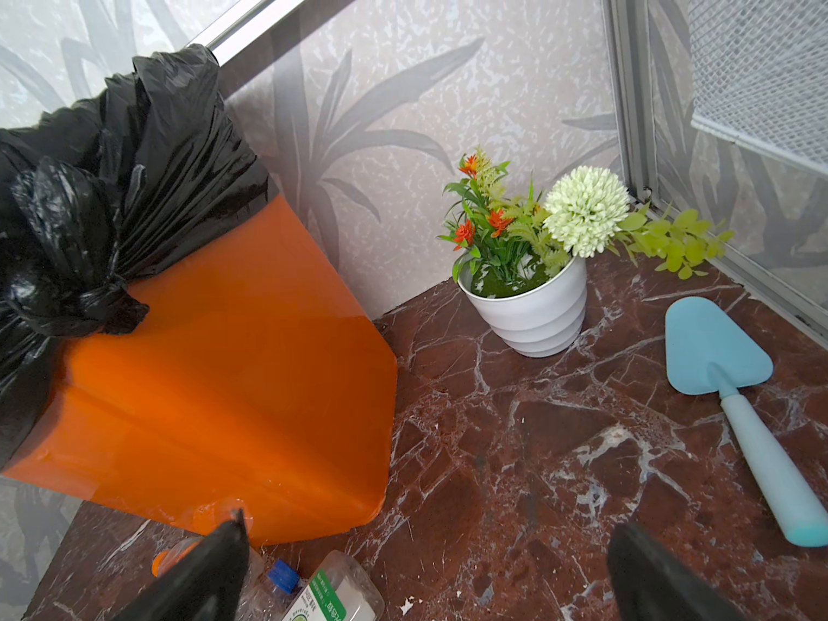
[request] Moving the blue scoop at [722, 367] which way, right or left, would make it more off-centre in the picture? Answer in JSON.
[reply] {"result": "right"}
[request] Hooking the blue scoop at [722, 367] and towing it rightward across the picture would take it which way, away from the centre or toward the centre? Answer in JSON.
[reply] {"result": "away from the centre"}
